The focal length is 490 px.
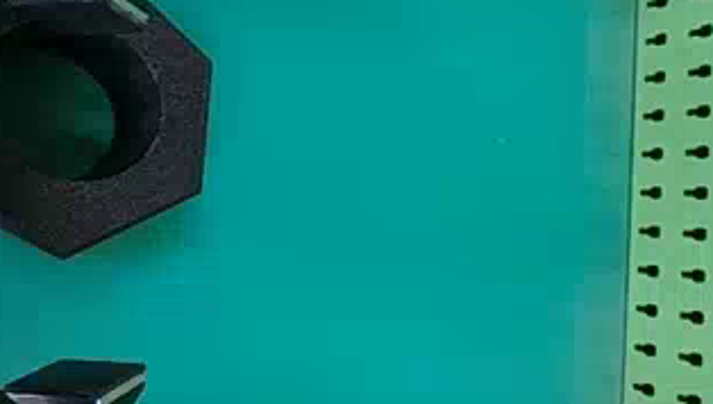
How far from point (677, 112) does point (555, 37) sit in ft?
0.737

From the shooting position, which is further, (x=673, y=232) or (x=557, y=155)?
(x=673, y=232)

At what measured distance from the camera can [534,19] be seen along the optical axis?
488 mm

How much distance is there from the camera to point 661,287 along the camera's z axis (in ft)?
1.973

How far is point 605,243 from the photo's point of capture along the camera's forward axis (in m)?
0.591

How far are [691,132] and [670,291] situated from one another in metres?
0.200

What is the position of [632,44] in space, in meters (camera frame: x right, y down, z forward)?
(0.367, -0.210, 0.632)

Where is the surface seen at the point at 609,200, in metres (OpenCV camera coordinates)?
(0.313, -0.001, 0.592)

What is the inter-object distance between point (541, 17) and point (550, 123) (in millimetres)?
110

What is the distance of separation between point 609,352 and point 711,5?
44.9 centimetres

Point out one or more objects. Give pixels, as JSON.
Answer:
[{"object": "black hexagonal nut", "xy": [185, 119]}]

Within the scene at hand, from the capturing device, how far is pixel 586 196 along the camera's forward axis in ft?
1.820

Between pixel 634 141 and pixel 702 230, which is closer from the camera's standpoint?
pixel 702 230

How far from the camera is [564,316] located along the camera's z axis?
0.542 m

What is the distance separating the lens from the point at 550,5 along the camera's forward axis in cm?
50.2

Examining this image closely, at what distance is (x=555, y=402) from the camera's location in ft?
1.759

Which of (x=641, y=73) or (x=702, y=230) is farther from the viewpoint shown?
(x=641, y=73)

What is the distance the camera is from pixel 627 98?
624mm
